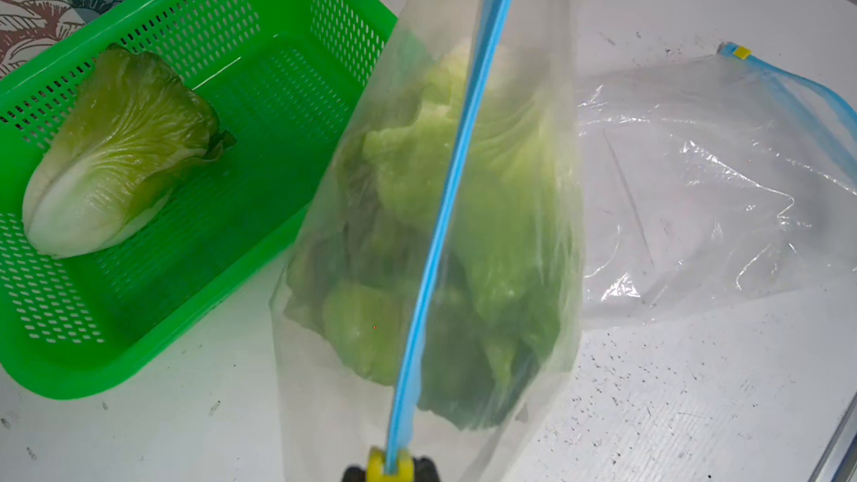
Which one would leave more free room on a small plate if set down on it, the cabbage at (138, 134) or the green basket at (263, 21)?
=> the cabbage
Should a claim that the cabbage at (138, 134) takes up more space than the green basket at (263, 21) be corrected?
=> yes
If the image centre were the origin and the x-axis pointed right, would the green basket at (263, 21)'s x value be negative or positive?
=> negative
